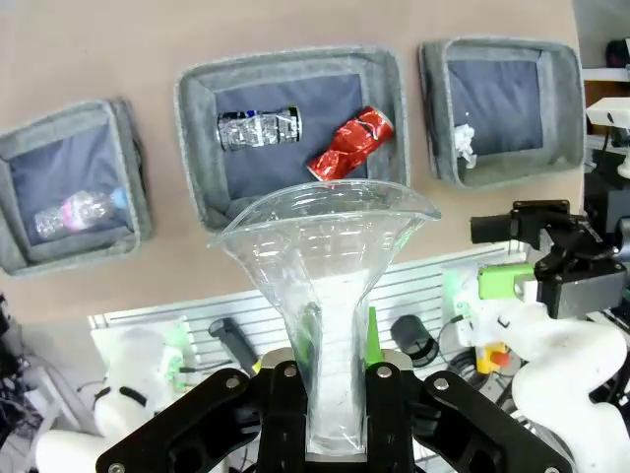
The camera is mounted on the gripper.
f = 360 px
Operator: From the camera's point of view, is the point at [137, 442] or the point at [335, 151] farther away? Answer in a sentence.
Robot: The point at [335, 151] is more distant.
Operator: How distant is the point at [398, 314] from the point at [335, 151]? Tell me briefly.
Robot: approx 47.6 cm
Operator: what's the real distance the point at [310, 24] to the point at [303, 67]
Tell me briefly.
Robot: Roughly 6.9 cm in a straight line.
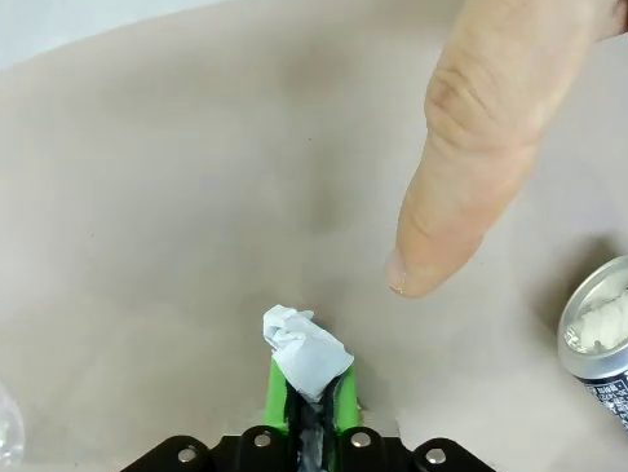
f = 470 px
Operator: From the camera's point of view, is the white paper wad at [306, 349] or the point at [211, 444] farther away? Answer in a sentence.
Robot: The point at [211, 444] is more distant.
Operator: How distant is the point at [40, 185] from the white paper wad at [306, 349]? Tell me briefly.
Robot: approx 10.6 cm
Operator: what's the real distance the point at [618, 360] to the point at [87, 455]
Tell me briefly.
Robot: Roughly 19.9 cm in a straight line.
